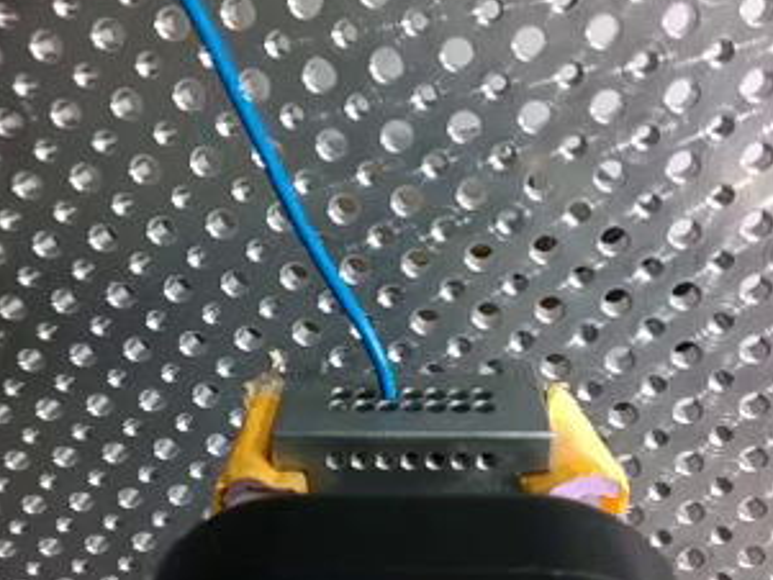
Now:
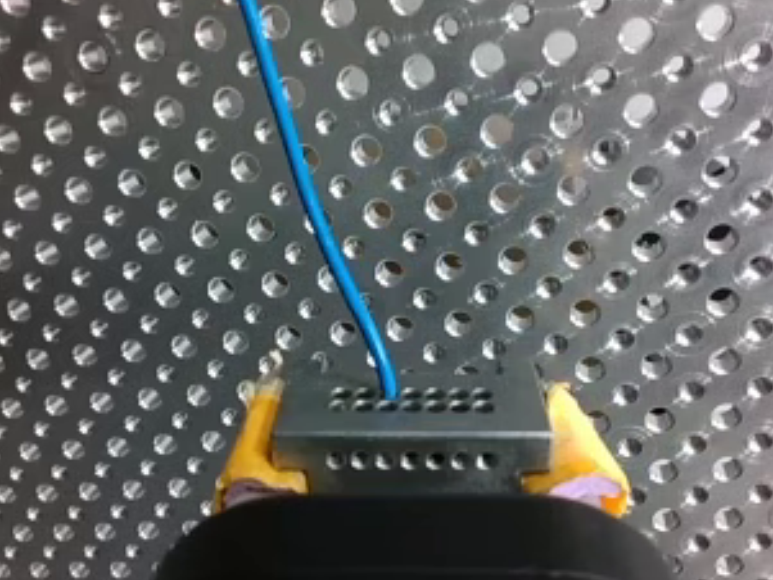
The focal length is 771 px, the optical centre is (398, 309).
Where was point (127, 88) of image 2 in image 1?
[82, 81]
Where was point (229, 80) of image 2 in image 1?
[191, 72]
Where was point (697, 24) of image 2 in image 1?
[662, 21]
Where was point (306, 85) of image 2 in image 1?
[271, 78]
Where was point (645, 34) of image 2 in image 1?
[612, 30]
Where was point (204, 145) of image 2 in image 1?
[162, 138]
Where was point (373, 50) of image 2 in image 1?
[340, 42]
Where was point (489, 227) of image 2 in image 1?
[456, 223]
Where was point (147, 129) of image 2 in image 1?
[103, 122]
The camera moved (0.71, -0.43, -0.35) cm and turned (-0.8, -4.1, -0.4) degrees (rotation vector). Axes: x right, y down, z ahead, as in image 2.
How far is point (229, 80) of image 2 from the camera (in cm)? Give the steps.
In image 1: (191, 72)
Lens distortion: small
Corrected for the turn = (191, 72) rotated by (0.8, 4.1, 0.4) degrees = (250, 63)
Disparity in x = 250 - 229 = 21 px
Pixels from centre = 250 - 398 = -148 px
Depth = (focal length * move right - pixels from centre * move ahead) / disparity = (771 * 0.71 - (-148) * (-0.35)) / 21 = (547.41 - 51.8) / 21 = 495.61 / 21 = 23.6 cm
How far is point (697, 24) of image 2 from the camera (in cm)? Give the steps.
In image 1: (662, 21)
Lens distortion: small
Corrected for the turn = (662, 21) rotated by (0.8, 4.1, 0.4) degrees = (729, 3)
Disparity in x = 729 - 697 = 32 px
Pixels from centre = 729 - 398 = 331 px
Depth = (focal length * move right - pixels from centre * move ahead) / disparity = (771 * 0.71 - 331 * (-0.35)) / 32 = (547.41 - (-115.85)) / 32 = 663.26 / 32 = 20.7 cm
